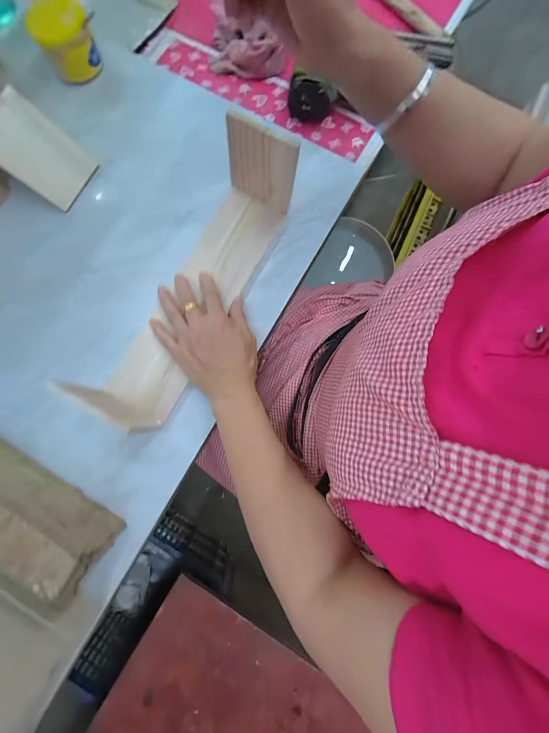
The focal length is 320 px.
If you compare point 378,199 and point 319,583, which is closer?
point 319,583

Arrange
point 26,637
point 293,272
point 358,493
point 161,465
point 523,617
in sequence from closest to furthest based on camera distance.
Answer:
point 523,617, point 358,493, point 26,637, point 161,465, point 293,272

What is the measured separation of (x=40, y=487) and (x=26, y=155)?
0.416 meters

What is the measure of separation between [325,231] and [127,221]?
279 millimetres

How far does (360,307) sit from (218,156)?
0.986 ft

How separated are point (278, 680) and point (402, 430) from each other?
0.627 meters

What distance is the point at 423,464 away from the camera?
165mm

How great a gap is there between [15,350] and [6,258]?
132 millimetres

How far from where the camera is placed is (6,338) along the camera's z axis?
39.6 cm

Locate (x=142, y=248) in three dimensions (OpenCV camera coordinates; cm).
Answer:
(-18.3, -16.2, 42.9)

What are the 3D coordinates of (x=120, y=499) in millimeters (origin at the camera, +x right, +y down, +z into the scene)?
(-184, 158, 373)

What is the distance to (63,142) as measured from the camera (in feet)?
1.375

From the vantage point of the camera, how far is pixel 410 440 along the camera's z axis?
0.580 ft

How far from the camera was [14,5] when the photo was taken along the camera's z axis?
1.626 ft

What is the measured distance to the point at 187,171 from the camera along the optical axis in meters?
0.452

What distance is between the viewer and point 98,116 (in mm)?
449

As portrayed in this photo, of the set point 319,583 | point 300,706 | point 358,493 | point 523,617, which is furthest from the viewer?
point 300,706

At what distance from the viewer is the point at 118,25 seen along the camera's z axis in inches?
19.71

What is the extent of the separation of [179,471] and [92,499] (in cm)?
10.7

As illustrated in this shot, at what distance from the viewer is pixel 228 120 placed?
0.343 meters

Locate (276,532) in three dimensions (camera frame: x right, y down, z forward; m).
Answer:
(0.000, 0.137, 0.269)

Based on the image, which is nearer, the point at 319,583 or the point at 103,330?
the point at 319,583

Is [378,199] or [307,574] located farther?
[378,199]
